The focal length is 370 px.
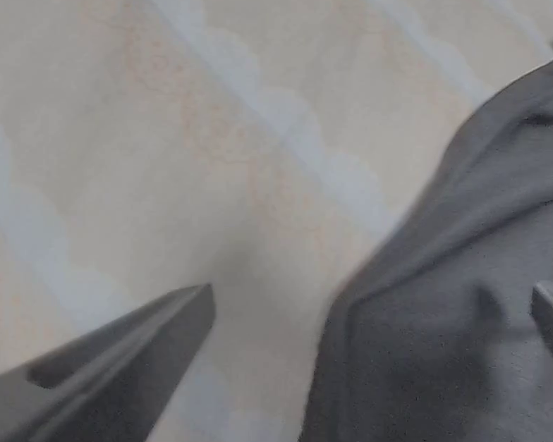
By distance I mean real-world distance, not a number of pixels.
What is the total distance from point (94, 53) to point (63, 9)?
0.021 metres

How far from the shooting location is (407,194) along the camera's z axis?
12.0 cm

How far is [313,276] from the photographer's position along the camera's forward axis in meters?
0.109

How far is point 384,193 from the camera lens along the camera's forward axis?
118mm

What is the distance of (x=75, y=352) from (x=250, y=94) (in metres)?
0.084

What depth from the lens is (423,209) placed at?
11.9 cm

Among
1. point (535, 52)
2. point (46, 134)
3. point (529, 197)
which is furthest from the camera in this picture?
point (535, 52)

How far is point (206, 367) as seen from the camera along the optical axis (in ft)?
0.330

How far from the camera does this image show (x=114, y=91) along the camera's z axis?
0.104 meters

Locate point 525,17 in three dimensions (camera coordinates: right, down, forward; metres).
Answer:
(0.143, -0.113, 0.157)

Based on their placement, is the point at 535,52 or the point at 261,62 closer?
the point at 261,62

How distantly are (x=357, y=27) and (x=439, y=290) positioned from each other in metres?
0.102

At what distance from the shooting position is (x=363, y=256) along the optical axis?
0.114 m

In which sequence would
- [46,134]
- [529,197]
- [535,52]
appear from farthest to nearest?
[535,52]
[529,197]
[46,134]

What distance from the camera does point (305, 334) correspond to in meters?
0.106

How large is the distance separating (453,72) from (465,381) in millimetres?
121

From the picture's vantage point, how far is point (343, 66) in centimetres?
12.3

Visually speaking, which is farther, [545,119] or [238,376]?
[545,119]

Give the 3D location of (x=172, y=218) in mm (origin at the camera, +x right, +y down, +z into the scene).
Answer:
(-28, 0, 103)

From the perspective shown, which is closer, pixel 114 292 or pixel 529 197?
pixel 114 292

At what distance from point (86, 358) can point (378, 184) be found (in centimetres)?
9.4

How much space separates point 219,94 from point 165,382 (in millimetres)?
80

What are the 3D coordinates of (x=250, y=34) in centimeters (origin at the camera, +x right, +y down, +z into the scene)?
(-1.1, -6.2, 11.6)
